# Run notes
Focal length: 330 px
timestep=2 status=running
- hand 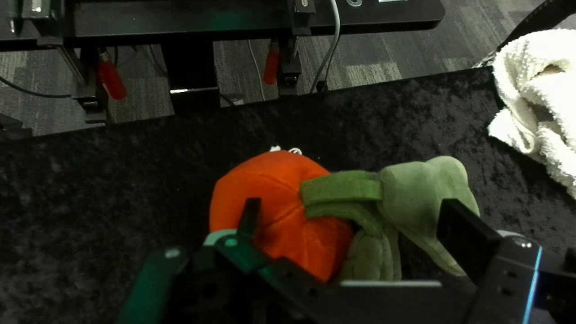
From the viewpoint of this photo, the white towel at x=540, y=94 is 25.3 cm away.
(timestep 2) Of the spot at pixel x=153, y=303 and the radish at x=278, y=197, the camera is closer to the spot at pixel x=153, y=303.
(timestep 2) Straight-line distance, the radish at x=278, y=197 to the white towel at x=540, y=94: 22.8 cm.
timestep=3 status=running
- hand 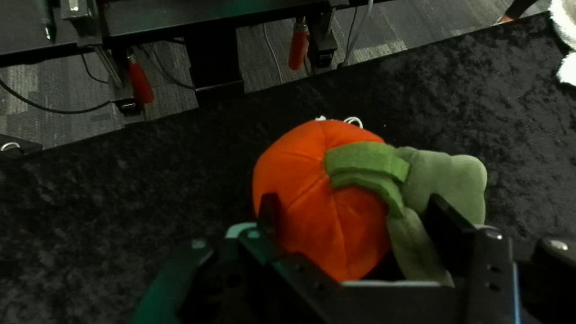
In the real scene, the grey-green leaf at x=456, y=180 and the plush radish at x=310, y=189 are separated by 7.2 cm, point to point.
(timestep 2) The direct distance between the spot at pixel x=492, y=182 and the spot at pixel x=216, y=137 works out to 22.1 cm.
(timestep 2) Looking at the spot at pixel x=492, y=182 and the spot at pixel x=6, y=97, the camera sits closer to the spot at pixel x=492, y=182.
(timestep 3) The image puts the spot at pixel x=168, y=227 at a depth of 19.4 cm.
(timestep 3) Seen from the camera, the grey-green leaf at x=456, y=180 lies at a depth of 16.1 cm.
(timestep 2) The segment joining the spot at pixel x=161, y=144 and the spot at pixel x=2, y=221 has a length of 10.2 cm.
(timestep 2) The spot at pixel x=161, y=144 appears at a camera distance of 23.5 cm.
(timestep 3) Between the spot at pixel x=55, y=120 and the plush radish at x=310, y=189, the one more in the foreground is the plush radish at x=310, y=189.
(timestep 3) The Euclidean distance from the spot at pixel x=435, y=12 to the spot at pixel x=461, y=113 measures 177.7 cm.
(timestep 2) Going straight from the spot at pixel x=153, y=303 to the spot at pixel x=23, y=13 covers 28.6 cm.
